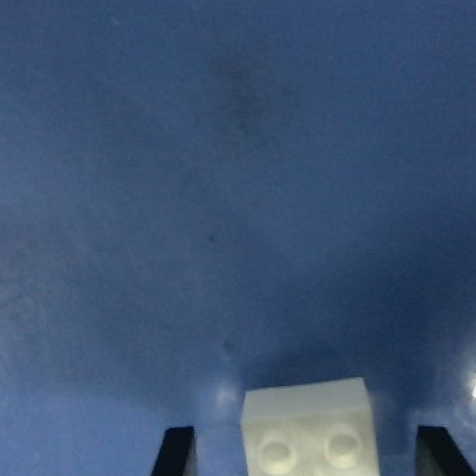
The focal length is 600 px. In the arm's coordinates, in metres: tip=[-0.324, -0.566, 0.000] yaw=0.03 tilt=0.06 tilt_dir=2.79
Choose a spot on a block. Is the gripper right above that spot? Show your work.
Block: pixel (308, 434)
Spot straight below the gripper: (311, 452)
Error right in the image: about -0.001 m
Error up in the image: about 0.011 m
Image right, in the arm's axes = (cos(yaw), sin(yaw)) = (cos(0.03), sin(0.03)) = (1.000, 0.030)
Image up, in the arm's axes = (-sin(yaw), cos(yaw)) = (-0.030, 1.000)
Move = error right * image right + error up * image up = -0.001 * (1.000, 0.030) + 0.011 * (-0.030, 1.000) = (-0.001, 0.011) m
Goal = tip + move = (-0.324, -0.566) + (-0.001, 0.011) = (-0.325, -0.555) m
Distance to move = sqrt((-0.001)^2 + 0.011^2) = 0.011 m
Lined up (within 0.02 m)? 0.011 < 0.02, so yes
